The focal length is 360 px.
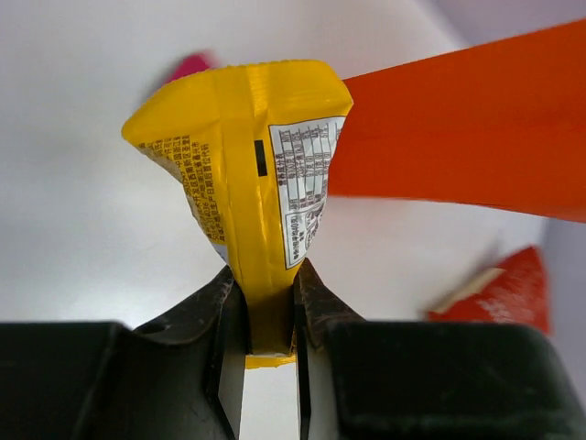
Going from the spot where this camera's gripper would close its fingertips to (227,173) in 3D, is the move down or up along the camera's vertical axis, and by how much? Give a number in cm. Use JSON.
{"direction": "up", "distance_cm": 3.0}

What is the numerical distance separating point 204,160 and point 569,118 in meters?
0.209

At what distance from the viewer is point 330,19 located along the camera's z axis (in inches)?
15.27

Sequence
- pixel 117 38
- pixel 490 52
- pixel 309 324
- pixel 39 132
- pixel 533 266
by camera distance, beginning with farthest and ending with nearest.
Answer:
pixel 533 266 > pixel 117 38 > pixel 39 132 > pixel 490 52 > pixel 309 324

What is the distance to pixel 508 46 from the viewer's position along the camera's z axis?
0.715 ft

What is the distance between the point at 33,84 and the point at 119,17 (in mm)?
82

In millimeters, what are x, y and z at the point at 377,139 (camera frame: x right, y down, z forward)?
(77, -70, 302)

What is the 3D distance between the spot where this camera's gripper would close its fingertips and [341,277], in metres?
0.303

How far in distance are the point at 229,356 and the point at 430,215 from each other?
49.6cm

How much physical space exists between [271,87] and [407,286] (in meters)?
0.472

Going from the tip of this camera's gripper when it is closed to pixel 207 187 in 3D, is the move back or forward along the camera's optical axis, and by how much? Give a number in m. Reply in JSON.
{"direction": "back", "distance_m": 0.049}

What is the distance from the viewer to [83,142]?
0.270 metres

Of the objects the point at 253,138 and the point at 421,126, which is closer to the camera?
the point at 253,138

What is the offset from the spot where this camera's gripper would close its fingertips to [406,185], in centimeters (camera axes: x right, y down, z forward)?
(9.9, -4.6, 12.9)

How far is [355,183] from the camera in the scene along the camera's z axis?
325mm

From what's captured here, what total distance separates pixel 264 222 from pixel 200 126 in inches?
1.25

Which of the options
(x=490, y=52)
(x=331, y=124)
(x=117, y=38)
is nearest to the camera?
(x=331, y=124)

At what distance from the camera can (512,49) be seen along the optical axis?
217 mm

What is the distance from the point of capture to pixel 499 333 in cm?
3.3

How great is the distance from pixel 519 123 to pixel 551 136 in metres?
0.019

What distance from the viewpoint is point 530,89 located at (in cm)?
21.0

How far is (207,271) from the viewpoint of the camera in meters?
0.340

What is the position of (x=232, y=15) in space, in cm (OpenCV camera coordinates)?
(-4.9, -18.9, 32.4)

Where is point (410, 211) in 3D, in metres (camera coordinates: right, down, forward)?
(0.175, -0.017, 0.503)

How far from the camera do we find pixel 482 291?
567mm

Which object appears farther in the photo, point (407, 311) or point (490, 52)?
point (407, 311)

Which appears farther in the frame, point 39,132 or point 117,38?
point 117,38
